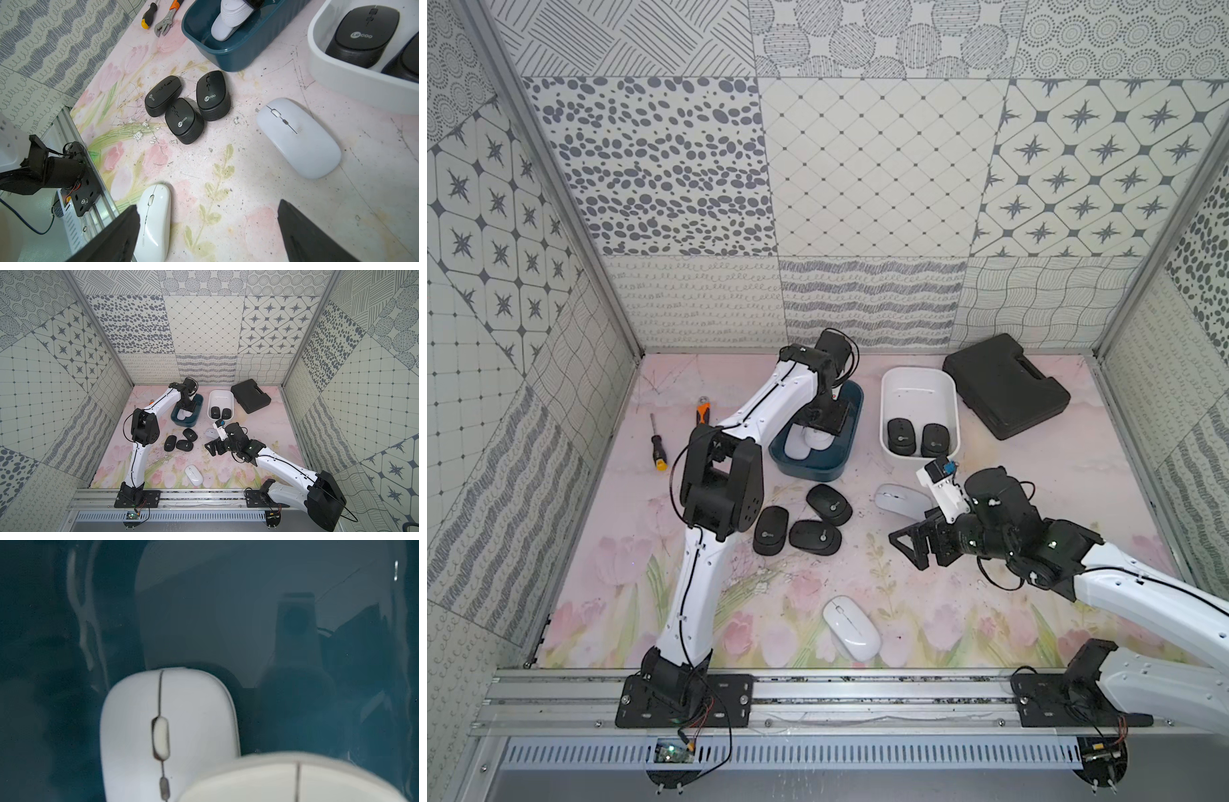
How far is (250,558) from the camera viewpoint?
131mm

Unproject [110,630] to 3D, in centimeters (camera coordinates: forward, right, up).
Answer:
(15.1, -3.9, 1.5)

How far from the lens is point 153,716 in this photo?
0.13m

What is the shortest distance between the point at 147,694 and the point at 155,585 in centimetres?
4.3

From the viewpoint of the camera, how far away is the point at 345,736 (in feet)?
0.43

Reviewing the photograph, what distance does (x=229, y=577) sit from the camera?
0.442 feet

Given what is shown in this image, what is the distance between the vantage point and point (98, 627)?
15.1cm

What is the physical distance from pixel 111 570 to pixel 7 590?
36 mm

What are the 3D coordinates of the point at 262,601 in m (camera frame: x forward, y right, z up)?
(0.133, 0.022, 0.027)

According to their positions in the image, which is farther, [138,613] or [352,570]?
[138,613]

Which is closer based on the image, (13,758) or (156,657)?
(13,758)

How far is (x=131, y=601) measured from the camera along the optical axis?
0.15 metres

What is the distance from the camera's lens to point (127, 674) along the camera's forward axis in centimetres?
15.2

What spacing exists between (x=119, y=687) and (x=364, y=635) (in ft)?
0.33

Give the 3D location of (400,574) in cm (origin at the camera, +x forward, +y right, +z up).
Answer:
(11.4, 7.4, 3.6)

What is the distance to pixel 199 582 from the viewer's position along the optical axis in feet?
0.45

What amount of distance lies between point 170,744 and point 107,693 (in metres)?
0.04

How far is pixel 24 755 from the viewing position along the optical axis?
12.4cm

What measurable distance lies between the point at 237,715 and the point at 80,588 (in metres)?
0.08

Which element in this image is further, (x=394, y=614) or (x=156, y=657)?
(x=156, y=657)

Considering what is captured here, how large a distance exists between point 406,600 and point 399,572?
0.01 metres
